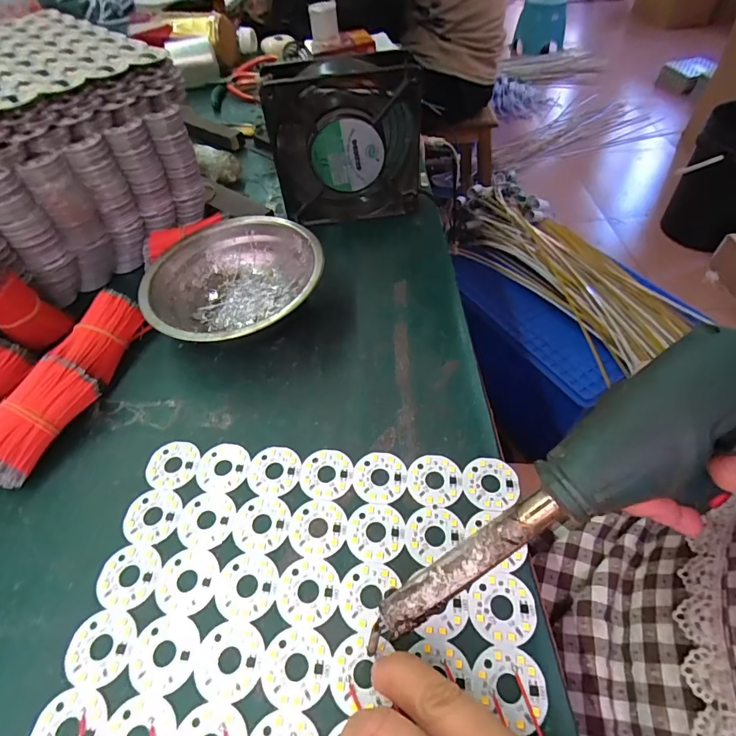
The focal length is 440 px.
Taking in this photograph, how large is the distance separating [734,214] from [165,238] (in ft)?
5.544

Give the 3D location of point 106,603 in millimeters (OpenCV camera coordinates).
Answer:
(-128, 116, 216)

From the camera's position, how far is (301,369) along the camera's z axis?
305mm

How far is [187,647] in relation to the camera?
203 mm

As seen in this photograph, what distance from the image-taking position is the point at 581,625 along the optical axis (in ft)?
0.881

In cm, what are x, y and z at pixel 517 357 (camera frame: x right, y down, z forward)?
(31.0, -2.1, 90.9)

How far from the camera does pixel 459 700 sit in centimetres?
15.5

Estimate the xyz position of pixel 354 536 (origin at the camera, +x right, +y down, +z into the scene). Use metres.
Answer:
(-0.007, 0.089, 0.231)

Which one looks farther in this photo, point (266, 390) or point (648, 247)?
point (648, 247)

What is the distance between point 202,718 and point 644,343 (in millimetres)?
966

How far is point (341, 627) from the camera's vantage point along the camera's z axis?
0.674 feet

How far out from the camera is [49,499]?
0.253m

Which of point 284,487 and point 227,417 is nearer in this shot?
point 284,487

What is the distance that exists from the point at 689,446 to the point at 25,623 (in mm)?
300

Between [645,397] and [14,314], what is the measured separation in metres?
0.357

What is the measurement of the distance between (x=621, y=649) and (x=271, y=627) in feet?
0.698

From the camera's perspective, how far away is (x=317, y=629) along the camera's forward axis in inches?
8.10

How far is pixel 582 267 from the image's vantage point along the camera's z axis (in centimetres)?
101.2

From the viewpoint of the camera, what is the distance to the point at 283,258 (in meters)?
0.353

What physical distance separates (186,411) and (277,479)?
0.082m

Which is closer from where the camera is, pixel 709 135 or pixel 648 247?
pixel 709 135

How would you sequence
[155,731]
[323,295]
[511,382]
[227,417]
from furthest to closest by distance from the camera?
1. [511,382]
2. [323,295]
3. [227,417]
4. [155,731]

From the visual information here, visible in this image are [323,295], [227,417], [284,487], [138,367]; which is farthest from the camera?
[323,295]
